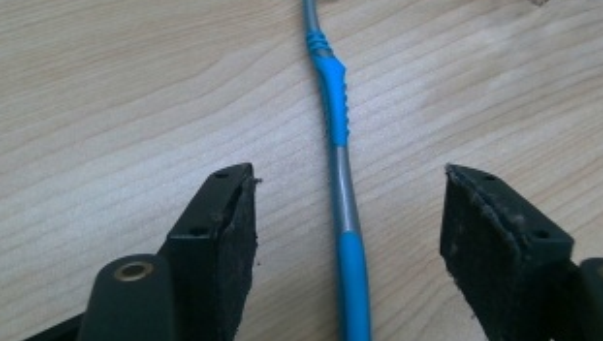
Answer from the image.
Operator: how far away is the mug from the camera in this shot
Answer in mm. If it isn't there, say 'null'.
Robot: null
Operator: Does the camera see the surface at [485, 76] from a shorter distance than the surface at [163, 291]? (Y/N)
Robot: N
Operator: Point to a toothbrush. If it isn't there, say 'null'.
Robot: [340, 134]
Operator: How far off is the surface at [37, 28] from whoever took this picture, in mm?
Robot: 175 millimetres
